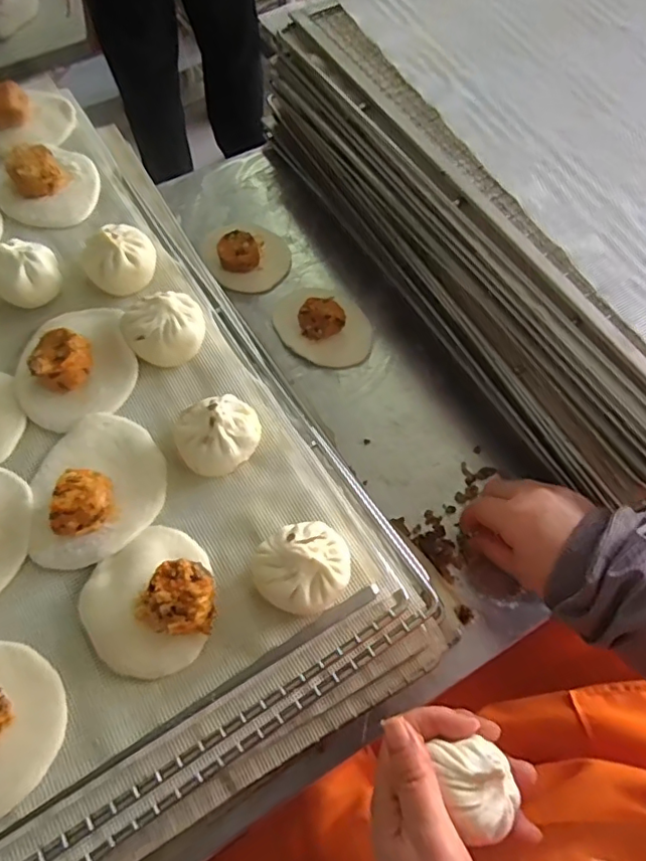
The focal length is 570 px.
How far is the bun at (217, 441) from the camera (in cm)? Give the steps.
Opposite edges: (172, 433), (262, 433)
Physical size ≈ 6.1 cm
Size in pixels = 262 − 172 = 90 px
Distance = focal length × physical size / size in pixels = 570 × 6.1 / 90 = 38.6 cm
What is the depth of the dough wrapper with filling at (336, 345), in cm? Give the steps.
Opposite edges: (274, 329), (372, 329)
Physical size ≈ 9.8 cm
Size in pixels = 372 − 274 = 98 px
Distance = focal length × physical size / size in pixels = 570 × 9.8 / 98 = 57.0 cm
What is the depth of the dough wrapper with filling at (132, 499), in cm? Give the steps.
Opposite edges: (97, 413), (97, 563)
Physical size ≈ 9.9 cm
Size in pixels = 563 − 413 = 150 px
Distance = focal length × physical size / size in pixels = 570 × 9.9 / 150 = 37.6 cm
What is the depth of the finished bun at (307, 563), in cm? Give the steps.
Opposite edges: (250, 569), (351, 569)
Physical size ≈ 6.1 cm
Size in pixels = 351 − 250 = 101 px
Distance = focal length × physical size / size in pixels = 570 × 6.1 / 101 = 34.4 cm
